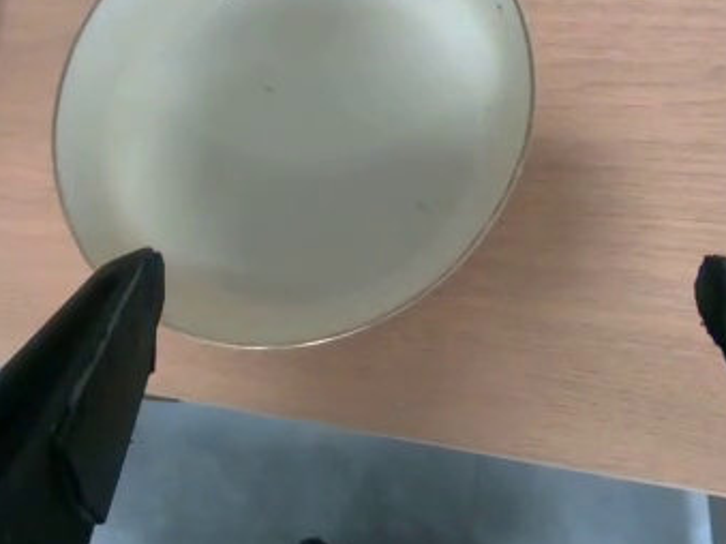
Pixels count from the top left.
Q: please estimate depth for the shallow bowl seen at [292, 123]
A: 24.1 centimeters
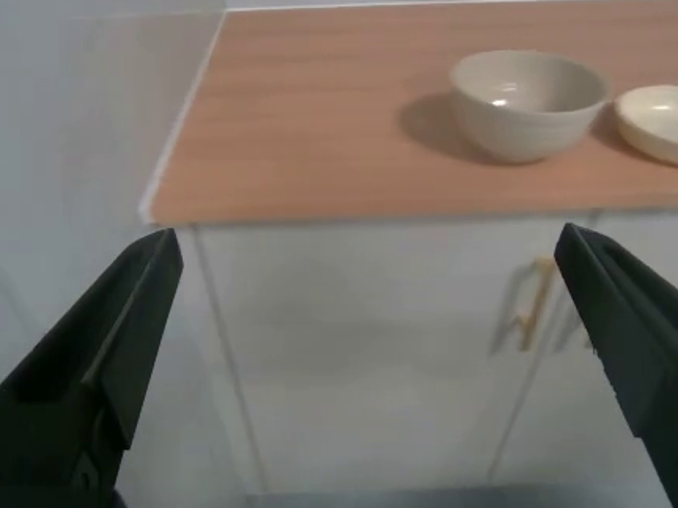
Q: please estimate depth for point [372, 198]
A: 43.5 centimeters
